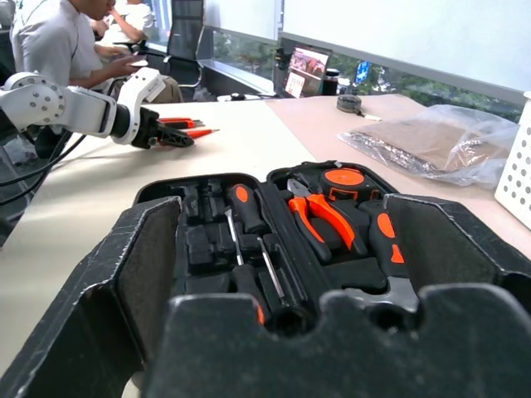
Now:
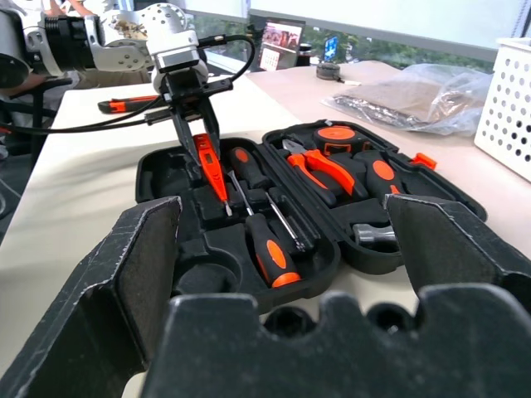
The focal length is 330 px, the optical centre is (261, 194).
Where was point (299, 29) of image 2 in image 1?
[325, 57]
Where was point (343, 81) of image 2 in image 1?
[363, 115]
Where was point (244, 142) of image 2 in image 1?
[247, 179]
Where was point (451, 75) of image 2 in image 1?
[476, 120]
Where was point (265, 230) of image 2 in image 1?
[250, 283]
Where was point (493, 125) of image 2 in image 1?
[515, 182]
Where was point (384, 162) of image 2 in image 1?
[389, 217]
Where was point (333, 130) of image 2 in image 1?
[342, 173]
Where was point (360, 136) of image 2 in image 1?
[369, 182]
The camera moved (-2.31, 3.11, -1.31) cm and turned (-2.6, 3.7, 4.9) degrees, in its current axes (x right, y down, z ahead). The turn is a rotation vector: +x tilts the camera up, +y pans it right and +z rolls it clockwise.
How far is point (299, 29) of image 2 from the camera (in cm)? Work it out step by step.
Same point in image 1: (325, 57)
Lens distortion: small
With the camera's turn undone = (325, 57) rotated by (2.6, -3.7, -4.9) degrees = (292, 36)
Disparity in x = 292 − 299 = -7 px, too small to triangulate
Estimated depth ≈ 104.4 cm
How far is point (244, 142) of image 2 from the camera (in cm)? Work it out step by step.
Same point in image 1: (247, 179)
Lens distortion: small
With the camera's turn undone = (247, 179) rotated by (2.6, -3.7, -4.9) degrees = (224, 166)
Disparity in y = 166 − 142 = 24 px
Pixels from centre = 166 − 194 = -28 px
Depth = (focal length × move down − pixels from centre × move ahead) / disparity = (330 × 3.11 − (-28) × (-1.31)) / 24 = (1026.3 − 36.68) / 24 = 989.62 / 24 = 41.2 cm
